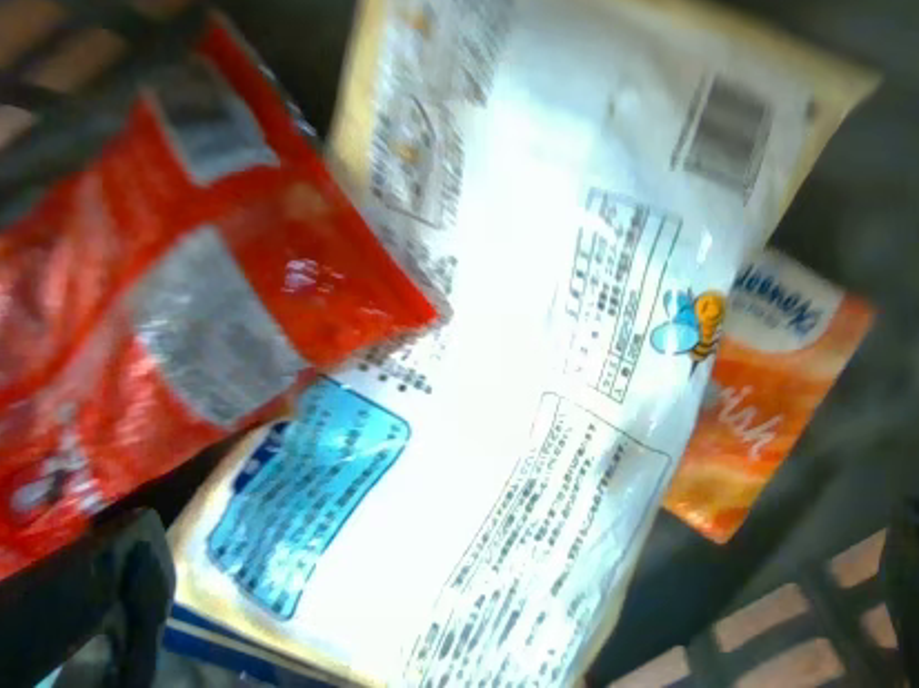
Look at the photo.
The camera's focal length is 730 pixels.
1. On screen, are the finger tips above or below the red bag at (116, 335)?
The finger tips appear below the red bag at (116, 335) in the picture.
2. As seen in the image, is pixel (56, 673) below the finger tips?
Yes.
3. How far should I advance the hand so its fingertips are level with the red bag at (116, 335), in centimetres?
Projected onto the approach axis, the distance from the fingertips to the red bag comes to 8.7 cm.
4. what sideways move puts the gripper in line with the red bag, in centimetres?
Taken left-right from the claw, the red bag is located 10.5 cm to the left.
